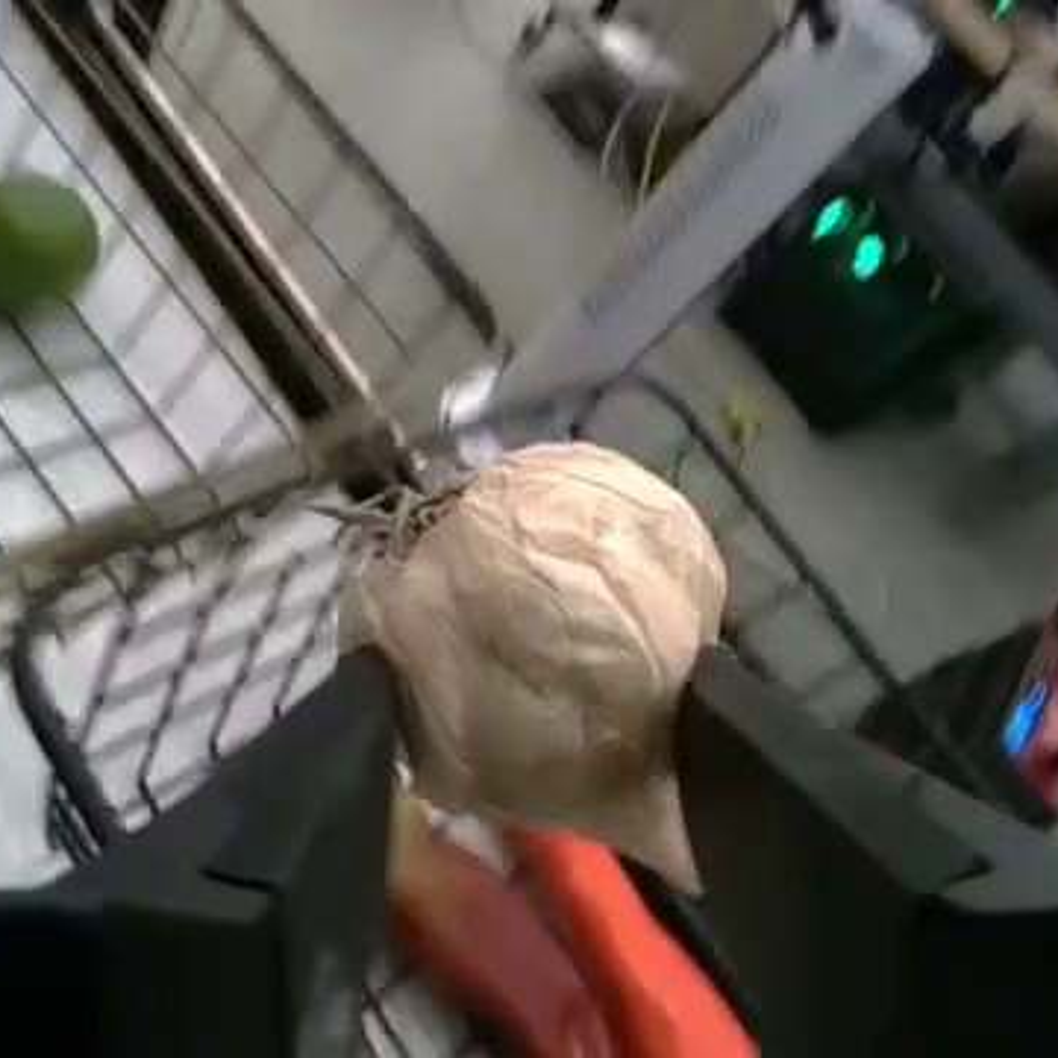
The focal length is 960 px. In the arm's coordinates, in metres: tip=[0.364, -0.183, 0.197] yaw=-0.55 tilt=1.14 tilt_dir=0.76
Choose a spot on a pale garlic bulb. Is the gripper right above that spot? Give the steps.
Pale garlic bulb: pixel (539, 636)
Where the gripper would land: (529, 694)
Error right in the image ≈ -0.007 m
Error up in the image ≈ -0.002 m
Image right, in the arm's axes = (cos(yaw), sin(yaw)) = (cos(-0.55), sin(-0.55)) = (0.853, -0.523)
Image up, in the arm's axes = (-sin(yaw), cos(yaw)) = (0.523, 0.853)
Move = error right × image right + error up × image up = -0.007 × (0.853, -0.523) + (-0.002) × (0.523, 0.853) = (-0.007, 0.002) m
New position = tip + move = (0.364, -0.183) + (-0.007, 0.002) = (0.357, -0.181) m
Distance to move = √((-0.007)² + 0.002²) = 0.007 m
Lined up (within 0.02 m)? 0.007 < 0.02, so yes
